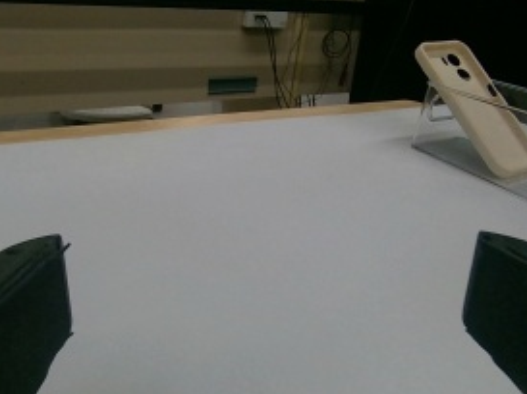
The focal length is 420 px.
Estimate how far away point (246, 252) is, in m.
0.283
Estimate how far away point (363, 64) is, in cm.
158.7
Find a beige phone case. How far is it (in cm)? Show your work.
Location: (448, 62)
Edge pixels: (436, 44), (522, 172)
Size in the image = sqrt((522 - 436)^2 + (172 - 44)^2) = 154 px
Physical size ≈ 17.2 cm
Distance = focal length * physical size / size in the image = 420 * 17.2 / 154 = 46.9 cm
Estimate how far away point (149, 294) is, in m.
0.241
